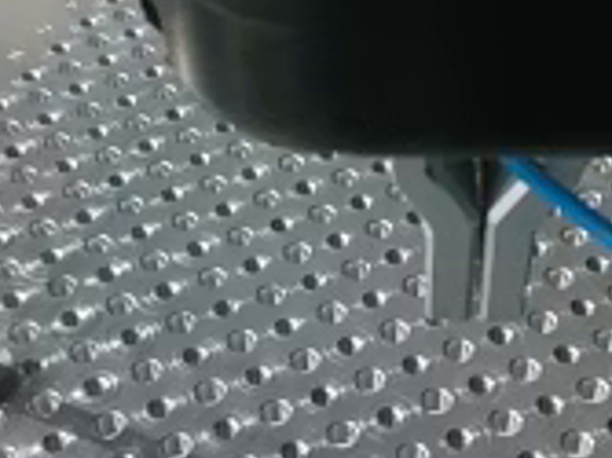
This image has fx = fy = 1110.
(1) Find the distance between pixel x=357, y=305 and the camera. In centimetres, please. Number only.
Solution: 33.8
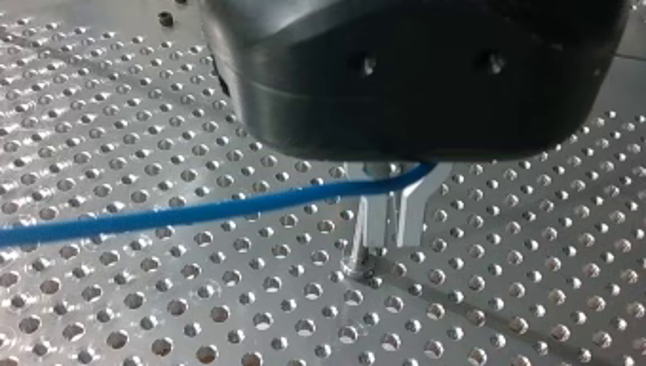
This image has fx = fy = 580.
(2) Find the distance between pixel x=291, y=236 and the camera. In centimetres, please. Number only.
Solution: 30.1
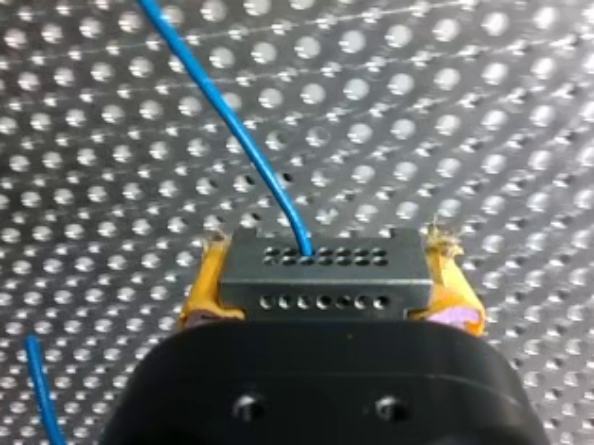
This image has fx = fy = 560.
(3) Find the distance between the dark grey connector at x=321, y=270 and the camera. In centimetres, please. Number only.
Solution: 11.6
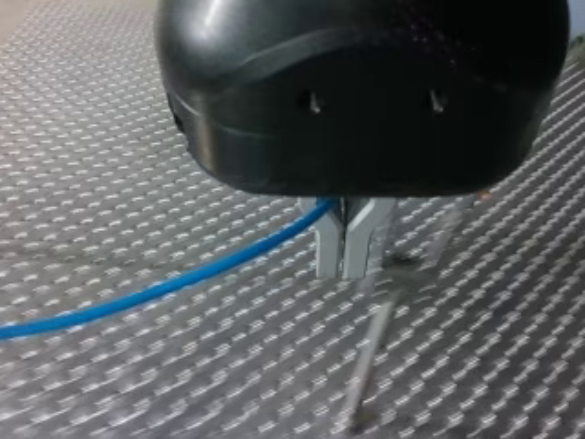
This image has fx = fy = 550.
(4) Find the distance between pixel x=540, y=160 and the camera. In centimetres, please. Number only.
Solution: 56.1
